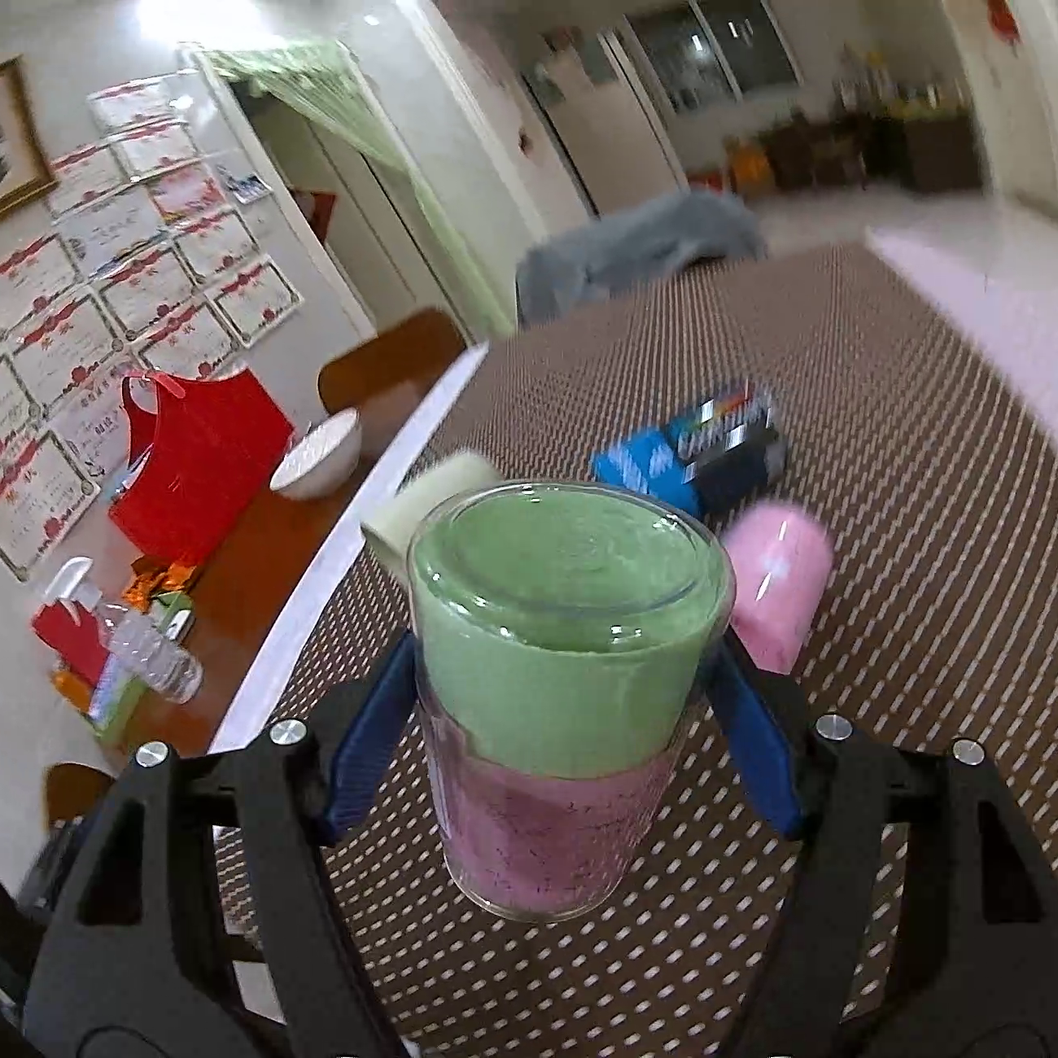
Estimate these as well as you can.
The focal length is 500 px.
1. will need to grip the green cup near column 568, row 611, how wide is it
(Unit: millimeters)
around 56 millimeters
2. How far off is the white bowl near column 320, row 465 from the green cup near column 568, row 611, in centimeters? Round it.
around 62 centimeters
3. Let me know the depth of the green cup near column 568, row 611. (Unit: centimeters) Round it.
around 8 centimeters
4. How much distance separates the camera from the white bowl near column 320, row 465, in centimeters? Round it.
around 61 centimeters
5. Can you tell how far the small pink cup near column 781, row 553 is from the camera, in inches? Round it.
around 8 inches
